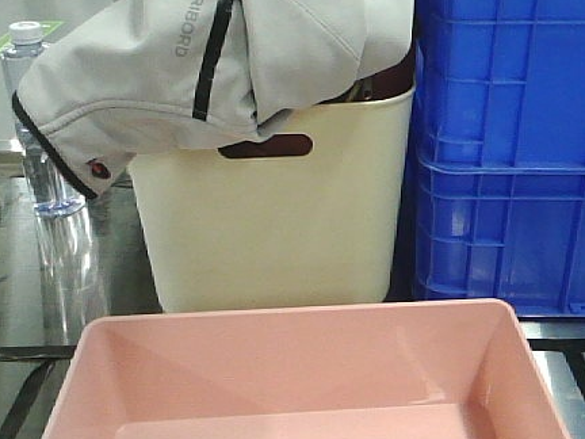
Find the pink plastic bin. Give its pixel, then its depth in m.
(461, 380), 0.545 m
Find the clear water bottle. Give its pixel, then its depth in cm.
(26, 45), 73.9 cm
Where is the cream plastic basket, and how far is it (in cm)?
(324, 225), 58.6 cm
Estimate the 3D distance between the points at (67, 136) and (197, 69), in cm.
9.9
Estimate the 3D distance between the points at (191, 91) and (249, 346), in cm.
20.9
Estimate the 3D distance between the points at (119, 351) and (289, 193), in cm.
18.3
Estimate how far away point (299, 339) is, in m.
0.516
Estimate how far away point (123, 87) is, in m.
0.430
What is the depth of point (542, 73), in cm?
54.5
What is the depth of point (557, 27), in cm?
52.7
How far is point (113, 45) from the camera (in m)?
0.427
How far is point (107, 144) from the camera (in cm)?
45.1
